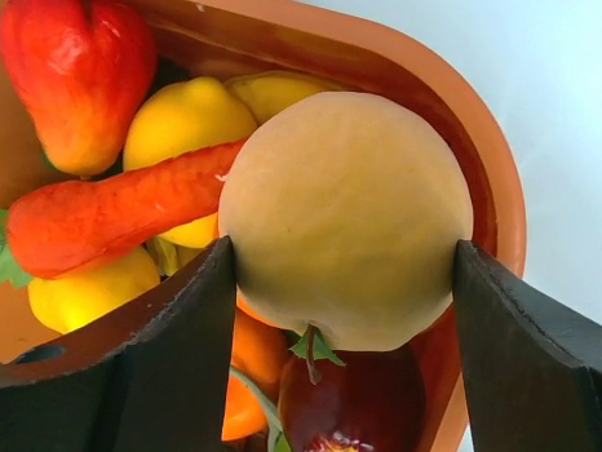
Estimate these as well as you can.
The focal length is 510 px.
The distance separating the pale yellow round fruit located at [340, 191] and the carrot located at [107, 217] is roughly 11.8cm.
Of the pale yellow round fruit located at [340, 191] and the tub located at [495, 191], the one with the larger depth is the tub.
Along the camera's viewing axis, the red fruit located at [75, 62] is 21.6cm out.
In camera coordinates, the carrot located at [107, 217] has a depth of 20.9cm.
